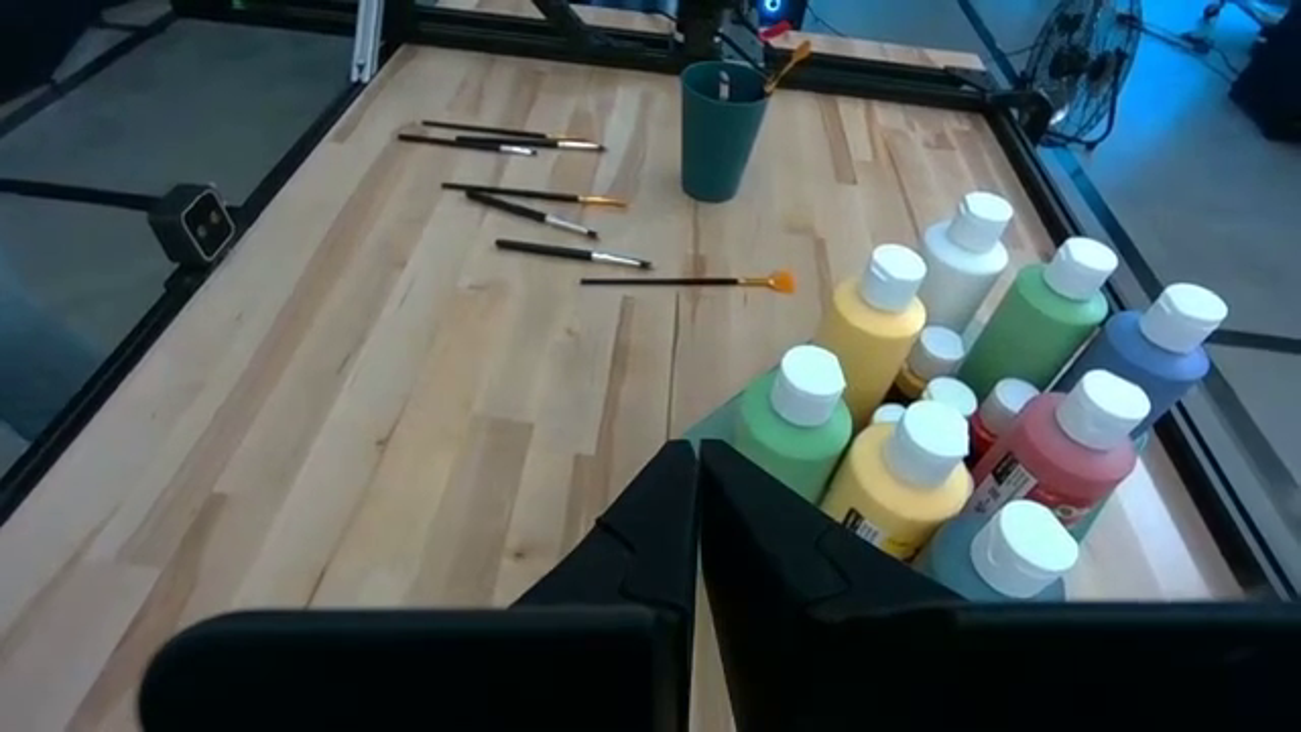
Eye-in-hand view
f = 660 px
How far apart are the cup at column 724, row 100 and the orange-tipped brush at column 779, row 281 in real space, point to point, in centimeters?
About 17.5 cm, straight-line.

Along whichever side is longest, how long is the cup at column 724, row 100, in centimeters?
It comes to about 12.0 cm.

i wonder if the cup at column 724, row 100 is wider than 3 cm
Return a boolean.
true

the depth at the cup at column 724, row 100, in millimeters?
I'd estimate 592 mm.

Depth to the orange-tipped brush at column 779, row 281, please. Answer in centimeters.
Approximately 55.8 cm.

